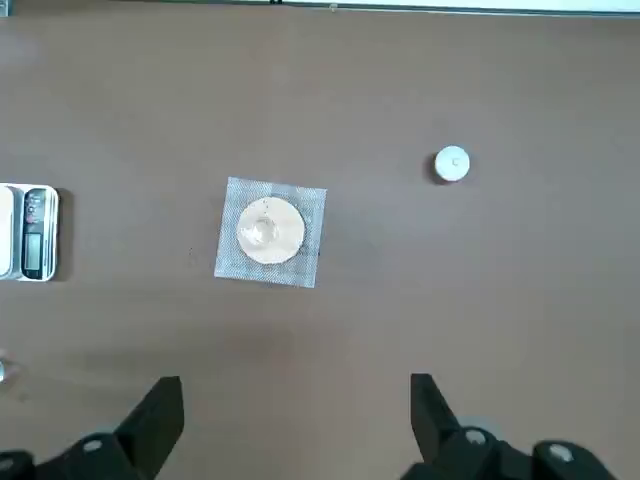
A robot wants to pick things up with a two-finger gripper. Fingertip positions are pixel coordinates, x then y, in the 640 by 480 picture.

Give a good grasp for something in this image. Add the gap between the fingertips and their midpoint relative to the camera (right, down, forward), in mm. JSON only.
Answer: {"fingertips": [[435, 147], [459, 186]], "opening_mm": 72, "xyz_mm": [199, -118, 609]}

